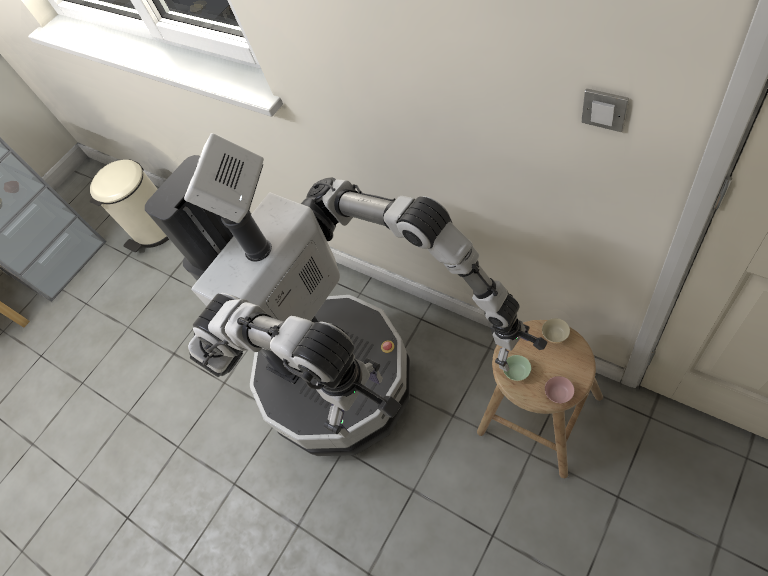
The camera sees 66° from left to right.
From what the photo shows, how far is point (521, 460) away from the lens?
201.7 centimetres

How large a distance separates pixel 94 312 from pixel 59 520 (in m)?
0.930

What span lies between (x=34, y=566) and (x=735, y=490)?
2.445 m

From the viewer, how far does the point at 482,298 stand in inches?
54.94

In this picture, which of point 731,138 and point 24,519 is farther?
point 24,519

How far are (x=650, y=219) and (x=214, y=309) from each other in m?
0.996

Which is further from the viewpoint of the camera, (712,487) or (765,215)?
(712,487)

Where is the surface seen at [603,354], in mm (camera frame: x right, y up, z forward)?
(753, -228, 2015)

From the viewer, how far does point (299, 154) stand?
202.1 cm

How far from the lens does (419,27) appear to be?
126.9 centimetres

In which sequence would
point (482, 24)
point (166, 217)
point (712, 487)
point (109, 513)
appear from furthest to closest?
1. point (109, 513)
2. point (712, 487)
3. point (166, 217)
4. point (482, 24)

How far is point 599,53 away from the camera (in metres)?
1.087

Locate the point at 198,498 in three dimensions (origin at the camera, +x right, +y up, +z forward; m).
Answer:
(-0.687, -0.780, 2.177)

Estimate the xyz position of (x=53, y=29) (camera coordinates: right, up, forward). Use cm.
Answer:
(-128.5, 100.5, 228.4)

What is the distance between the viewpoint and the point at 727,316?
1.522m

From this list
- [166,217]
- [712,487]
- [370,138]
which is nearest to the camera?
[166,217]

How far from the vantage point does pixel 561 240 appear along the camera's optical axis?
161.6cm

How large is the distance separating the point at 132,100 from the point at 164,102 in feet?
0.804

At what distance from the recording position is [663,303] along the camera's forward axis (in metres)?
1.577

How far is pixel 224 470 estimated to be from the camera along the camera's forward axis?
221.3 centimetres

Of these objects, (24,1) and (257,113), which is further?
(24,1)

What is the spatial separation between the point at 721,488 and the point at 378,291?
4.609 feet

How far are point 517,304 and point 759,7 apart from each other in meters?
0.762
